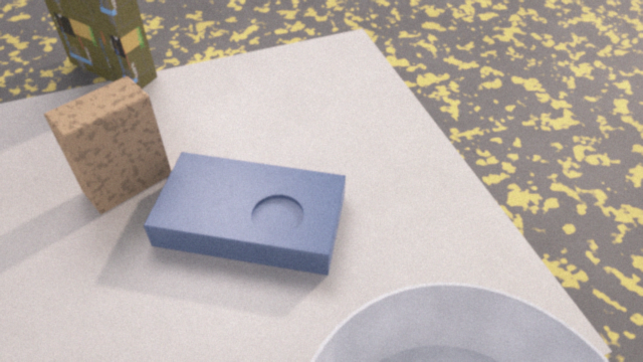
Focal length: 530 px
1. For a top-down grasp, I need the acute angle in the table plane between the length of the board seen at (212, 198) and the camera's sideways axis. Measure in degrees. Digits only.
11
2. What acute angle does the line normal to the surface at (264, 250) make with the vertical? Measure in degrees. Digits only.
89
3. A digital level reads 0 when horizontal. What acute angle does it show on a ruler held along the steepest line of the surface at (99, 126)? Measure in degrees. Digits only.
89
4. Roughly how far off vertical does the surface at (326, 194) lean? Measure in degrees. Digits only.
90
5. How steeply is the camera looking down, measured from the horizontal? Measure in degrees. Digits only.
48
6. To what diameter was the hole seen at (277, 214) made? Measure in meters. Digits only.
0.03
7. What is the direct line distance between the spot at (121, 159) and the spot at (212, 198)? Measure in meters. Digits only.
0.06
